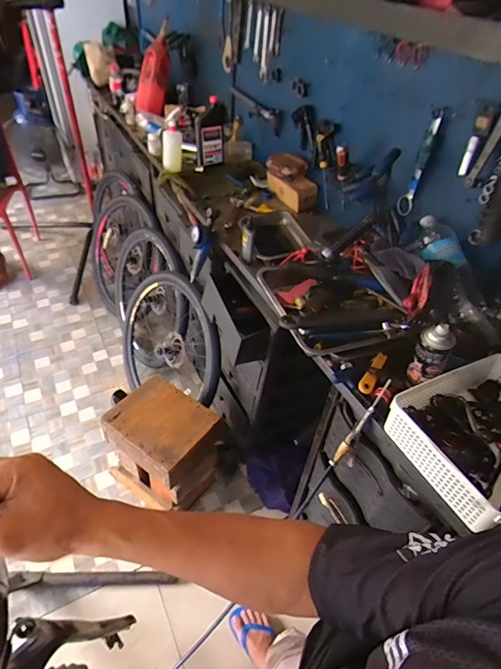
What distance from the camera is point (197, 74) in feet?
6.593

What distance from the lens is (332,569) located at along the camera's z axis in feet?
1.165

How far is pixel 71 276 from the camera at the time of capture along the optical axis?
246.7 cm

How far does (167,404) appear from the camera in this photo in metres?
1.369

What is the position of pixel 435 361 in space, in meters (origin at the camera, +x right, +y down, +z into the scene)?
(0.359, 0.052, 0.785)

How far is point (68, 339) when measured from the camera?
208.6 cm

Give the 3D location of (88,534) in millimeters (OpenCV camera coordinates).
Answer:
(-133, 164, 331)

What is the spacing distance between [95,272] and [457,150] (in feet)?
6.609

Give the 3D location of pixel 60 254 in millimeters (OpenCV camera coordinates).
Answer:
(-1225, -515, 2605)

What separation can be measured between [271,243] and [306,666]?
3.773ft

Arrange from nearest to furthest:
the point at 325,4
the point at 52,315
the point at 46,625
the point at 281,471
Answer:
1. the point at 46,625
2. the point at 325,4
3. the point at 281,471
4. the point at 52,315

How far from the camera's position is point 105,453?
64.90 inches

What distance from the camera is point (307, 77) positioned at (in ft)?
4.273

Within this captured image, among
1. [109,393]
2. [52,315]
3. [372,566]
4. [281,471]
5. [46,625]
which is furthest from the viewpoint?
[52,315]

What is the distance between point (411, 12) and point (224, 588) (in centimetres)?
98.4

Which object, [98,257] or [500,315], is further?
[98,257]

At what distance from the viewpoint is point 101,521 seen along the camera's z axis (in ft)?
1.124

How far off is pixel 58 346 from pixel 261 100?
1486 mm

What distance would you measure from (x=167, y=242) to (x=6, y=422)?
1.024 metres

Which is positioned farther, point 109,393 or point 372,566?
point 109,393

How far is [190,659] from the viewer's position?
3.905 feet

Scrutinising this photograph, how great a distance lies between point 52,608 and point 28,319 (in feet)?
4.733

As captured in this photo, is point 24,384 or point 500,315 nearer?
point 500,315
